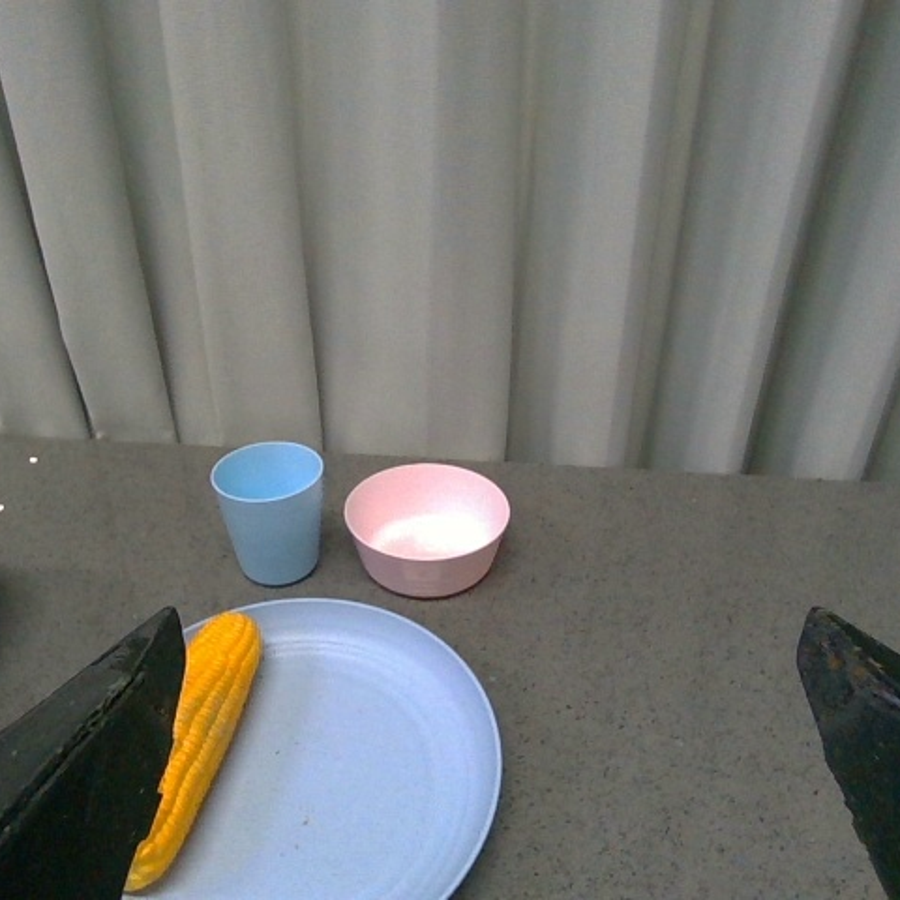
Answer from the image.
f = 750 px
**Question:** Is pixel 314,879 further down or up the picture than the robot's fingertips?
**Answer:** In the picture, pixel 314,879 appears further down.

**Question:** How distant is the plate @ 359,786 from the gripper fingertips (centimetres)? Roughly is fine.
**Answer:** Distance from the claw tips to the plate @ 359,786 is estimated at 33 cm.

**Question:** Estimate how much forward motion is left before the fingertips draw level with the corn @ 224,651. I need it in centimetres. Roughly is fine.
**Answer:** Only counting the approach direction, the corn @ 224,651 is forward of the fingertip plane by 23 cm.

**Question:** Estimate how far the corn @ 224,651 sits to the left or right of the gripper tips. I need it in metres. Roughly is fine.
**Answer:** The left/right gap between the gripper fingers and the corn @ 224,651 measures 0.12 m to the left.

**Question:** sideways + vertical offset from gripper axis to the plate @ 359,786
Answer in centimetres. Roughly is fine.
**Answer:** The sideways and vertical offset from the gripper's axis to the plate @ 359,786 is 4 cm to the left and 28 cm down.

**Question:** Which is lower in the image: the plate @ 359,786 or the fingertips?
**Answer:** The plate @ 359,786 is lower in the image.

